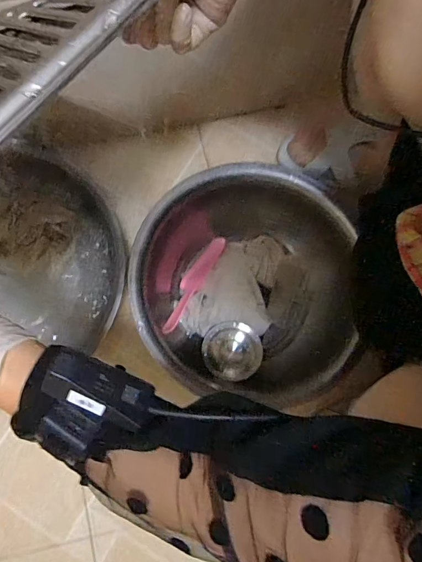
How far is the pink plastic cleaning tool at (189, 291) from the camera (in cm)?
60.0
